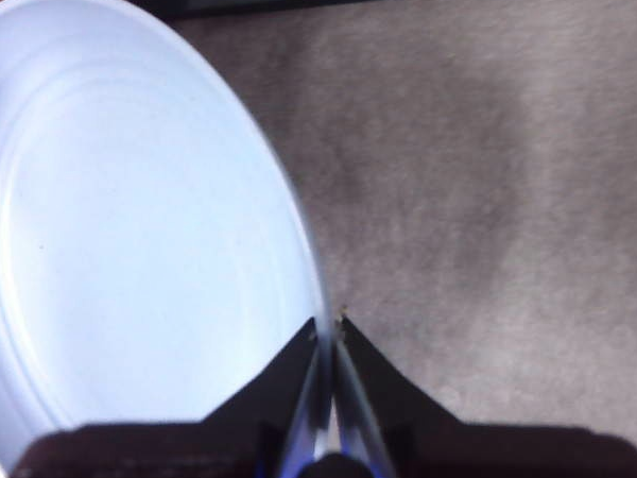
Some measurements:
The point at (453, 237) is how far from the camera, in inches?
8.3 in.
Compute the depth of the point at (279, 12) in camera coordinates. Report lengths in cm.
25.8 cm.
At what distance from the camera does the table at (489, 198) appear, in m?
0.204 m.
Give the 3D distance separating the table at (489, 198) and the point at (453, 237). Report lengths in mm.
23 mm.
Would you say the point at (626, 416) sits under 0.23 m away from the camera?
Yes.
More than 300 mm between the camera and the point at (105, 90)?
No.
